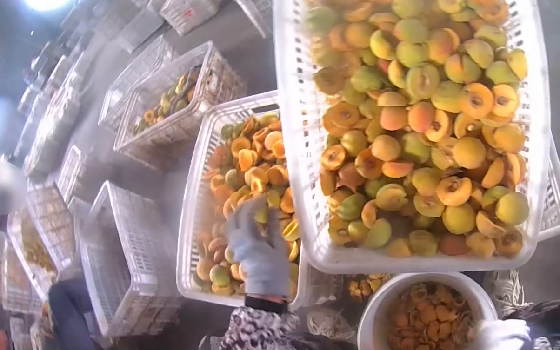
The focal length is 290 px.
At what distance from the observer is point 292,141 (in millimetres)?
396

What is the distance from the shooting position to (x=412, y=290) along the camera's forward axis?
610 millimetres

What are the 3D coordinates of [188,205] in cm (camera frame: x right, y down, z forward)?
(-24.8, 7.2, 73.3)

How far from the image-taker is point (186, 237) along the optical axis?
70.8 cm

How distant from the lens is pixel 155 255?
95.3 centimetres

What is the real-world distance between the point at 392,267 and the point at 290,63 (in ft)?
1.116

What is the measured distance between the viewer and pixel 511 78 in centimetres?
28.8

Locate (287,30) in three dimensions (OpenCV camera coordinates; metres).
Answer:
(-0.002, -0.208, 0.375)

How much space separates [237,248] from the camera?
378 millimetres

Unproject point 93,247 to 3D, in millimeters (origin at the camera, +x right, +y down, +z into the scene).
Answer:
(-916, 284, 1116)

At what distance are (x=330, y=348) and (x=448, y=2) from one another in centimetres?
70.1

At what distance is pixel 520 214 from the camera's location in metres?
0.282

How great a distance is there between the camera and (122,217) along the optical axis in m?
0.946

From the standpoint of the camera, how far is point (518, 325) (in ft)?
0.840

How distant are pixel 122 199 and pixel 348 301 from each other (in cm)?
92.9

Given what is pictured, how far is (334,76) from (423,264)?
0.340 m
